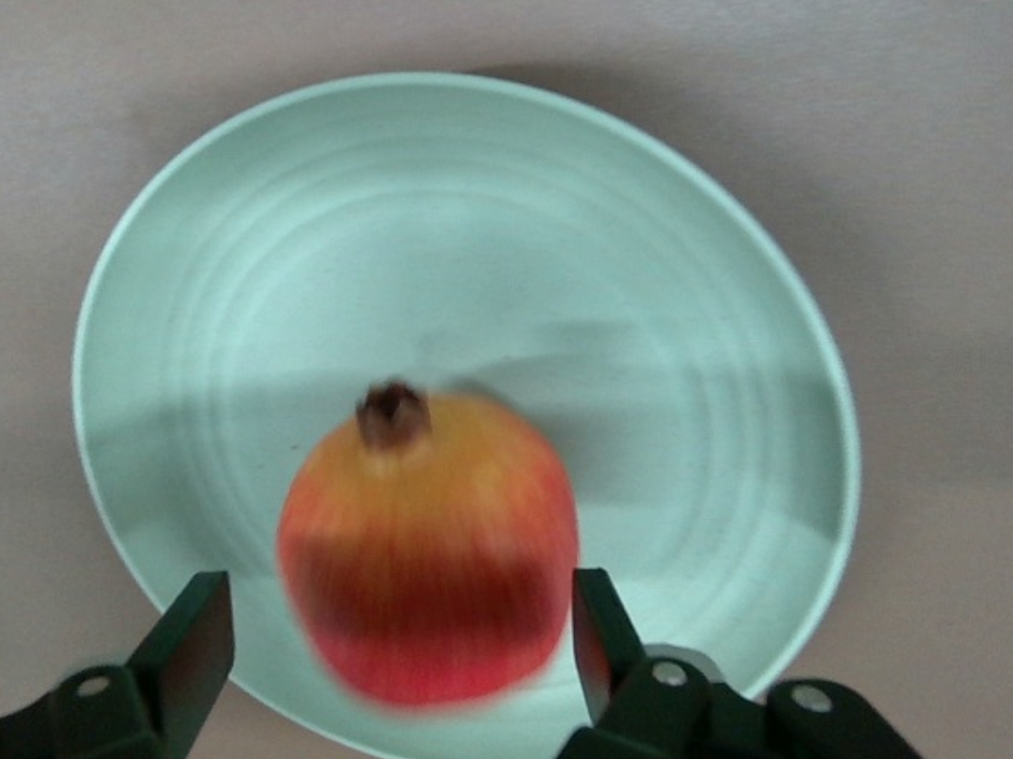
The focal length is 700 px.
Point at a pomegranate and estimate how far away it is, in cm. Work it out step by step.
Position in the image: (429, 543)
Endpoints: (403, 709), (450, 395)
Span in pixels = √((450 − 403)² + (709 − 395)²) = 317 px
Actual span ≈ 7.8 cm
Depth = focal length × actual span ÷ span in pixels = 700 × 7.8 ÷ 317 = 17.2 cm
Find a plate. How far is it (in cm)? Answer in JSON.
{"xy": [462, 248], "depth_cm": 19.1}
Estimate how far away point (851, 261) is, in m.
0.18
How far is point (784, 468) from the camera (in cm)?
18.5
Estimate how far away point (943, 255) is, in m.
0.17
